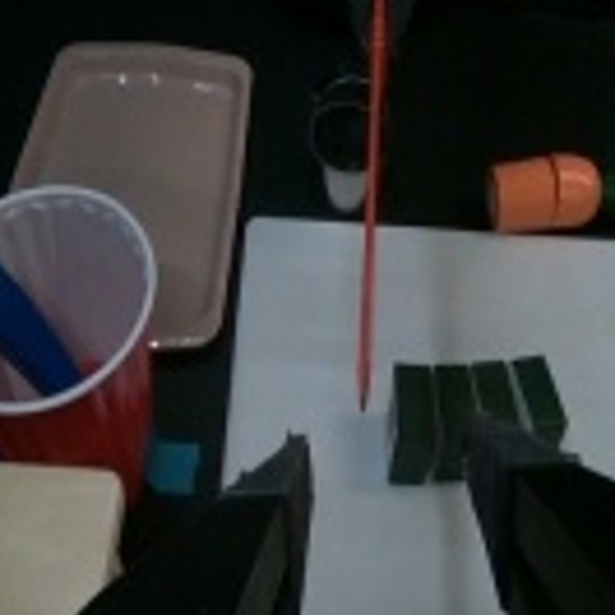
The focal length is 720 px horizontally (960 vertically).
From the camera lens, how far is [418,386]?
397 mm

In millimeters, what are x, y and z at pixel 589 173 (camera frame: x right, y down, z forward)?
(205, -73, 504)

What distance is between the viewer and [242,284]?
48.6 cm

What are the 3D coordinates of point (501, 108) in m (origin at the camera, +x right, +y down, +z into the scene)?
(0.166, -0.127, 0.601)

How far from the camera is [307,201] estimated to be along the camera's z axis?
536mm

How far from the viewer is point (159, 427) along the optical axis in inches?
16.85

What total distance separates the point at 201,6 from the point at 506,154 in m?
0.299

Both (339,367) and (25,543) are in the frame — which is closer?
(25,543)

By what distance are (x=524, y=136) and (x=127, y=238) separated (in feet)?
1.162

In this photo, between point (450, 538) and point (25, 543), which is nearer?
point (25, 543)

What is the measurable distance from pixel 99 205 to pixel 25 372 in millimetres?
70

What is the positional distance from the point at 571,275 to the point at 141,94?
356 mm

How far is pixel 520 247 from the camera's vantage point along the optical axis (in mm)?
508

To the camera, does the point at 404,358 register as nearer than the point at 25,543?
No

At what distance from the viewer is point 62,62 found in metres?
0.600

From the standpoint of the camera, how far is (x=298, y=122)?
0.585 meters

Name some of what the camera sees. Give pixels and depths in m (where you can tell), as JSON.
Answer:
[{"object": "edge-on knife", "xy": [376, 141]}, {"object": "sushi", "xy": [450, 404], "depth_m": 0.390}]

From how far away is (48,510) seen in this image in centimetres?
27.9
